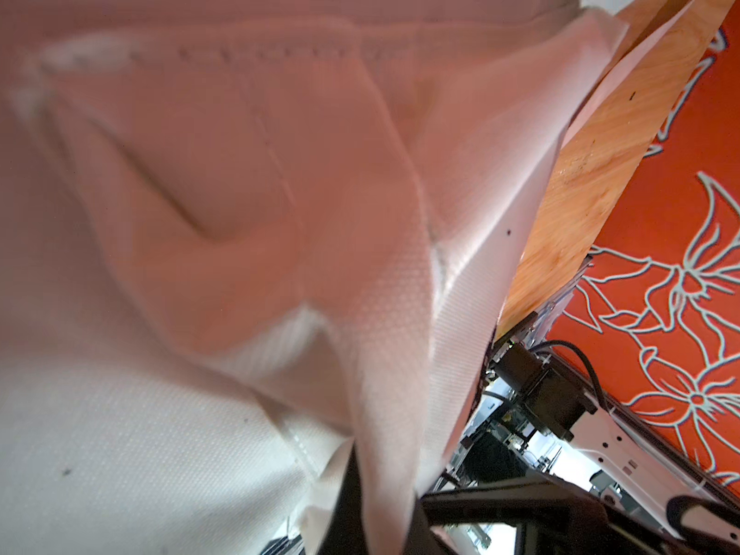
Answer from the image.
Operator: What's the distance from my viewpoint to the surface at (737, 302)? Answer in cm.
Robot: Approximately 50.1 cm.
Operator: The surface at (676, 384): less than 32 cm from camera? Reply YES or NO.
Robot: NO.
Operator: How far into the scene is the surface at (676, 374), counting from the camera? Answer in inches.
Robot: About 24.1 in from the camera.
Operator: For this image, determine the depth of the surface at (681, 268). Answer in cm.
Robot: I'd estimate 54.4 cm.
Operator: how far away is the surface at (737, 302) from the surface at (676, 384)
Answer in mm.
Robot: Roughly 200 mm.
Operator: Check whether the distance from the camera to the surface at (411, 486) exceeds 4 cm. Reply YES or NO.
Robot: YES.
